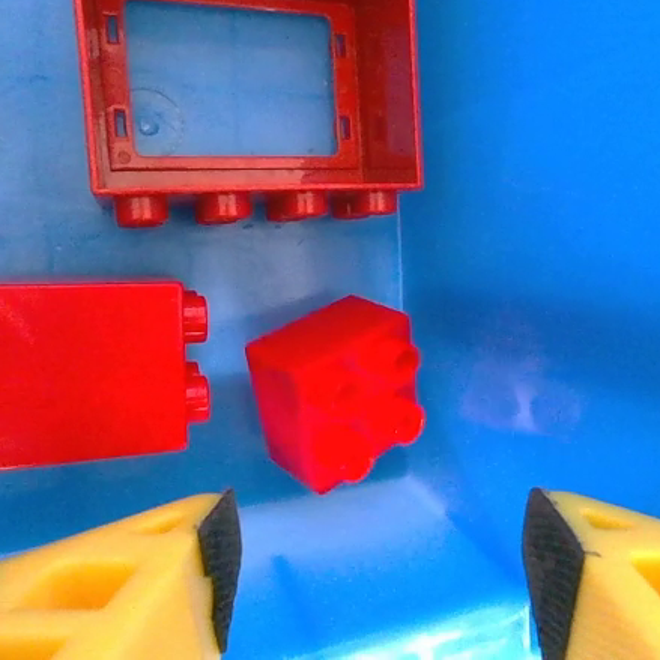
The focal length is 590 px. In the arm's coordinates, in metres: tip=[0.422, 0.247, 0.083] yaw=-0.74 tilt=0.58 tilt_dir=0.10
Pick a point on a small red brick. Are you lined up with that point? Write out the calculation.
Small red brick: pixel (337, 412)
Going straight down, the gripper lands at: (312, 460)
Gap right in the picture ≈ 0.005 m
Gap up in the picture ≈ 0.010 m
Picture right, in the arm's axes = (cos(yaw), sin(yaw)) = (cos(-0.74), sin(-0.74)) = (0.738, -0.674)
Picture up, in the arm's axes = (-sin(yaw), cos(yaw)) = (0.674, 0.738)
Move = gap right × picture right + gap up × picture up = 0.005 × (0.738, -0.674) + 0.010 × (0.674, 0.738) = (0.010, 0.004) m
New position = tip + move = (0.422, 0.247) + (0.010, 0.004) = (0.432, 0.251) m
Distance to move = √(0.010² + 0.004²) = 0.011 m
Lined up (within 0.02 m)? 0.011 < 0.02, so yes
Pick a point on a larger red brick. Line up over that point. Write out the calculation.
Larger red brick: pixel (60, 375)
Going straight down, the gripper lands at: (312, 460)
Gap right in the picture ≈ -0.047 m
Gap up in the picture ≈ 0.023 m
Picture right, in the arm's axes = (cos(yaw), sin(yaw)) = (cos(-0.74), sin(-0.74)) = (0.738, -0.674)
Picture up, in the arm's axes = (-sin(yaw), cos(yaw)) = (0.674, 0.738)
Move = gap right × picture right + gap up × picture up = -0.047 × (0.738, -0.674) + 0.023 × (0.674, 0.738) = (-0.019, 0.049) m
New position = tip + move = (0.422, 0.247) + (-0.019, 0.049) = (0.403, 0.296) m
Distance to move = √((-0.019)² + 0.049²) = 0.053 m
Lined up before the move (within 0.02 m)? 0.053 ≥ 0.02, so no
